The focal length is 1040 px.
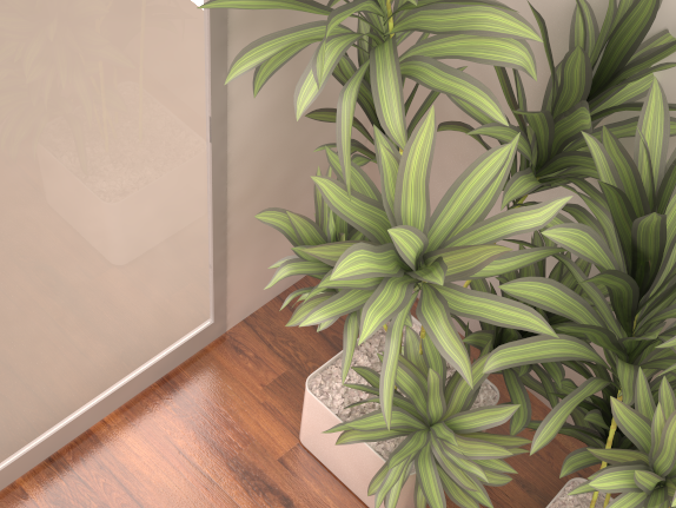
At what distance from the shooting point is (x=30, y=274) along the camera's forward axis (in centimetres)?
249

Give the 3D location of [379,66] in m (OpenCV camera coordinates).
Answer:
(0.08, -0.33, 1.93)

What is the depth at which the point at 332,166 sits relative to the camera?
209cm

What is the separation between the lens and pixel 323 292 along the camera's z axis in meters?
2.49

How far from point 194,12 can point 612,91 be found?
3.02 ft

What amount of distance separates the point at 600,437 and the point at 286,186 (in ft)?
3.90

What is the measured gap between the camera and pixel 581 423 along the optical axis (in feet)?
8.92

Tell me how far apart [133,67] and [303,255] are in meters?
0.55

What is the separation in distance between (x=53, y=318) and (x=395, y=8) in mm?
1197

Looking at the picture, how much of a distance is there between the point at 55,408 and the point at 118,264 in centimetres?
50

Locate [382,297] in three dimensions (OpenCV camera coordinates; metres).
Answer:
(0.08, 0.08, 1.93)

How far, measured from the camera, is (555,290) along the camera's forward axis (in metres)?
2.15

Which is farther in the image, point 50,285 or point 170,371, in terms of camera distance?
point 170,371

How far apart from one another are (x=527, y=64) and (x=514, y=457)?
1514 millimetres

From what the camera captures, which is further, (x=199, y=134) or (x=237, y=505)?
(x=237, y=505)

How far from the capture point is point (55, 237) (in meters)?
2.48

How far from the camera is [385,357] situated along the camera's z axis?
209 cm

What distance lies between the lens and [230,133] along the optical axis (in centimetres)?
277

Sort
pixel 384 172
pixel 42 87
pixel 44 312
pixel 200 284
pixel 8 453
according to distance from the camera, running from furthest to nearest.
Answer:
1. pixel 200 284
2. pixel 8 453
3. pixel 44 312
4. pixel 42 87
5. pixel 384 172

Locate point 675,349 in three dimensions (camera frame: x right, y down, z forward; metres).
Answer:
(0.65, 0.18, 2.01)

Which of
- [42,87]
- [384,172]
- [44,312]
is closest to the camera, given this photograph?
[384,172]

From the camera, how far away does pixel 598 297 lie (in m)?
2.21

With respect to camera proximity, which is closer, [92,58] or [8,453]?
[92,58]
